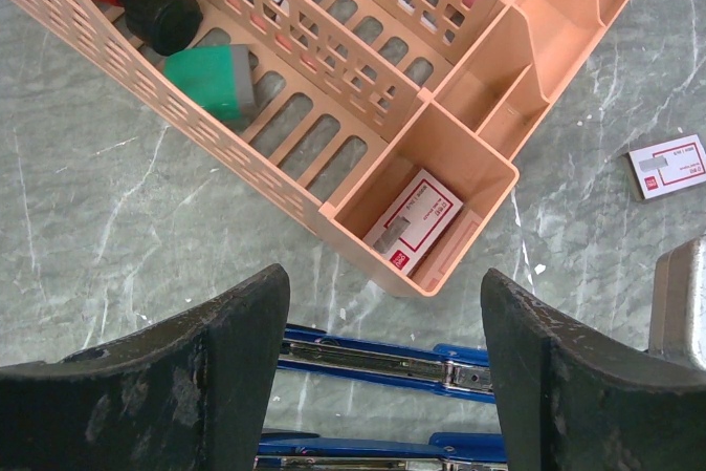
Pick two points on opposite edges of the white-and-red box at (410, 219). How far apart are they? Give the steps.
Real span ≈ 3.7 cm
Edges: (392, 204), (436, 239)
Span in pixels = √((436 − 392)² + (239 − 204)²) = 56 px
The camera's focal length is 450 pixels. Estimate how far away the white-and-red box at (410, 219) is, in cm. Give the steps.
Distance from the camera = focal length × real span / span in pixels = 450 × 3.7 / 56 = 29.7 cm
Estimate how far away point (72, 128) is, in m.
0.282
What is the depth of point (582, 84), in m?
0.362
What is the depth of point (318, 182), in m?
0.306
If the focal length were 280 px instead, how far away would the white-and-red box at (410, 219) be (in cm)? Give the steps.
Distance from the camera = focal length × real span / span in pixels = 280 × 3.7 / 56 = 18.5 cm
